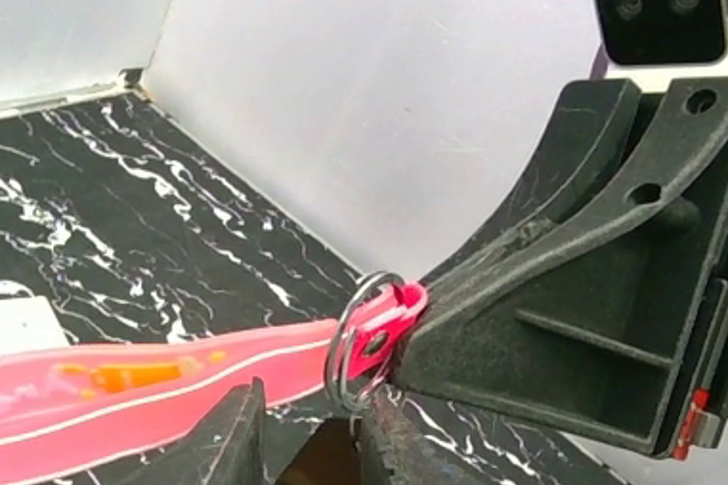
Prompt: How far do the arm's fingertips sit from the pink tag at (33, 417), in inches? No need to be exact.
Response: Something like 2 in.

